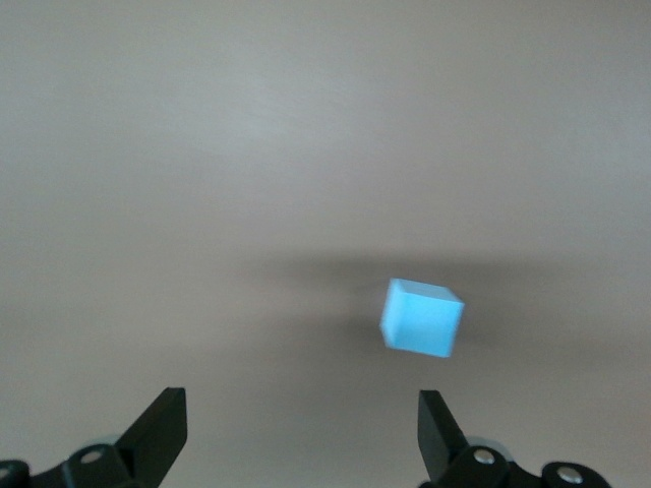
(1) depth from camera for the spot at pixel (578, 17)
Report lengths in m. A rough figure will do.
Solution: 0.39 m
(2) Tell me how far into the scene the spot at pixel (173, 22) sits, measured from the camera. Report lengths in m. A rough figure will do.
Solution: 0.39 m
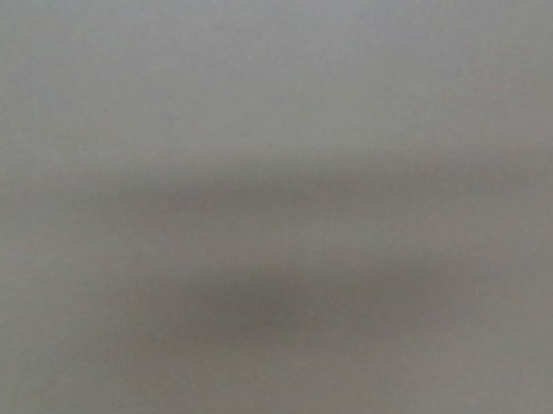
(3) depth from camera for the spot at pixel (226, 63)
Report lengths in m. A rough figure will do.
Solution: 0.53 m
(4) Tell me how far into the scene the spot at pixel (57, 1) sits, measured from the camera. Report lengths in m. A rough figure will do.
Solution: 0.52 m
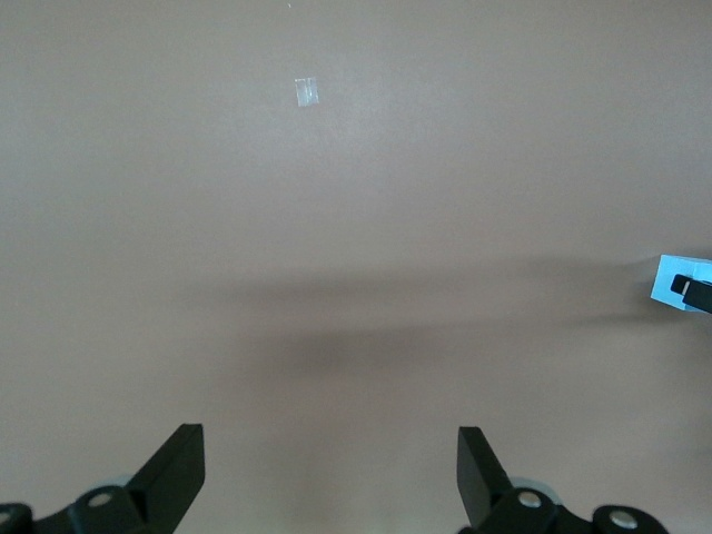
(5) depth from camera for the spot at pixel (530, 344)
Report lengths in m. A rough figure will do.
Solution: 0.58 m
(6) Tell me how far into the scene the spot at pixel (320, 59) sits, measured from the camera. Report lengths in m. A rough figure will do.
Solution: 0.49 m
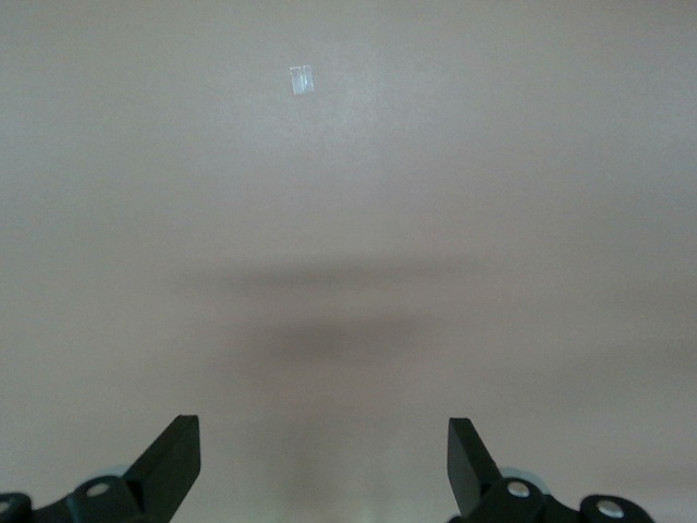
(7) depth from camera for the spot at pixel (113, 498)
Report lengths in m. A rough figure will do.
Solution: 0.10 m
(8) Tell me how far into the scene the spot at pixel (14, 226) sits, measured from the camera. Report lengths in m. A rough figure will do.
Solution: 0.53 m
